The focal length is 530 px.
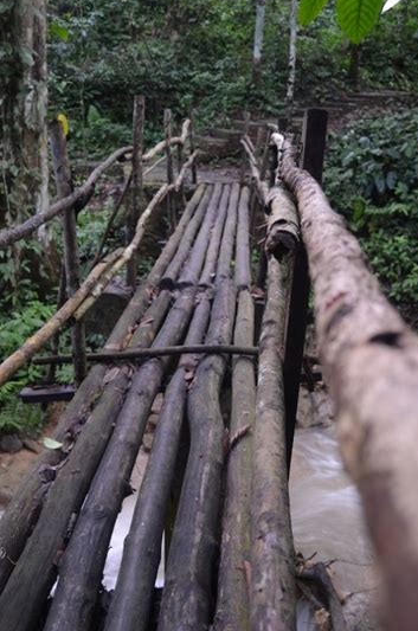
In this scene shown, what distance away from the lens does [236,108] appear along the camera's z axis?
12.7 m

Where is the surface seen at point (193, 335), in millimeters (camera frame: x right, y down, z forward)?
(-84, 114, 2942)

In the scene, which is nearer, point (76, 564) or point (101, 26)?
point (76, 564)

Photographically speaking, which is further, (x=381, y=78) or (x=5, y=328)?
(x=381, y=78)

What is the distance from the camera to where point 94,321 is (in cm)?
453

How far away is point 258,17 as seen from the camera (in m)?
12.0

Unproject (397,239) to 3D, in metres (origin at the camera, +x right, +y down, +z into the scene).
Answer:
(2.39, -0.95, 6.80)

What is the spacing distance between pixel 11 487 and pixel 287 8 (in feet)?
48.7

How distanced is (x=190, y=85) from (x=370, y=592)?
40.5 ft

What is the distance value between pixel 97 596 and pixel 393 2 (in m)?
1.58

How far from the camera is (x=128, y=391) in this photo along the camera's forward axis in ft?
7.86

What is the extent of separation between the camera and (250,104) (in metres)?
12.9

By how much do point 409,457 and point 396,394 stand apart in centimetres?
6

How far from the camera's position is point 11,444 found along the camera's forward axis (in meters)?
3.93

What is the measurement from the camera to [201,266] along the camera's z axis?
4217 millimetres

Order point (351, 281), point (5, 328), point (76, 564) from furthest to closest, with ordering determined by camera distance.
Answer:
1. point (5, 328)
2. point (76, 564)
3. point (351, 281)

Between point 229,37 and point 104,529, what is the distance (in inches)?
590

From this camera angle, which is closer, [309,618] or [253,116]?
[309,618]

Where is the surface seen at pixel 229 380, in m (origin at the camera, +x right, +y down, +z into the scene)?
(0.10, 0.33, 2.69)

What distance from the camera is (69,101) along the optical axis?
11.6 m

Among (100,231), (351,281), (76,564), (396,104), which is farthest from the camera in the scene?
(396,104)

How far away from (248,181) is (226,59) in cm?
749

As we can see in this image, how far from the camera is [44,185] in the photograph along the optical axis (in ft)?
15.5
